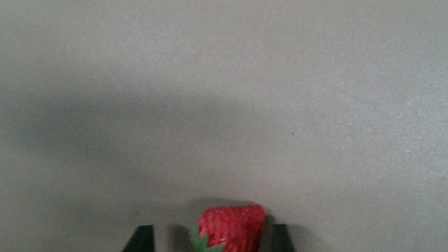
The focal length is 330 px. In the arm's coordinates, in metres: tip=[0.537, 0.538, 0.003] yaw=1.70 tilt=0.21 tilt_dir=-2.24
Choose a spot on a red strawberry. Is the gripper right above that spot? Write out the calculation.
Red strawberry: pixel (225, 237)
Spot straight below the gripper: (212, 239)
Gap right in the image ≈ 0.010 m
Gap up in the image ≈ 0.009 m
Image right, in the arm's axes = (cos(yaw), sin(yaw)) = (cos(1.70), sin(1.70)) = (-0.129, 0.992)
Image up, in the arm's axes = (-sin(yaw), cos(yaw)) = (-0.992, -0.129)
Move = gap right × image right + gap up × image up = 0.010 × (-0.129, 0.992) + 0.009 × (-0.992, -0.129) = (-0.010, 0.009) m
Target = tip + move = (0.537, 0.538) + (-0.010, 0.009) = (0.527, 0.547) m
Length of the move = √((-0.010)² + 0.009²) = 0.013 m
Lined up (within 0.02 m)? 0.013 < 0.02, so yes
